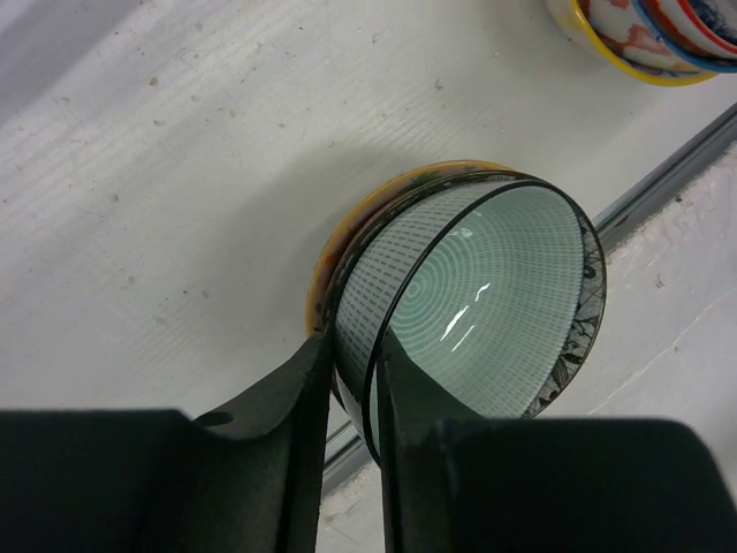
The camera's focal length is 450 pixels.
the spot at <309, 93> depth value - 19.1 centimeters.
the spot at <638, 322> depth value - 27.8 centimeters.
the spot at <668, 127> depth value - 24.7 centimeters.
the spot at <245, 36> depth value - 17.8 centimeters.
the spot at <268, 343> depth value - 22.2 centimeters.
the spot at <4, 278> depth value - 18.1 centimeters.
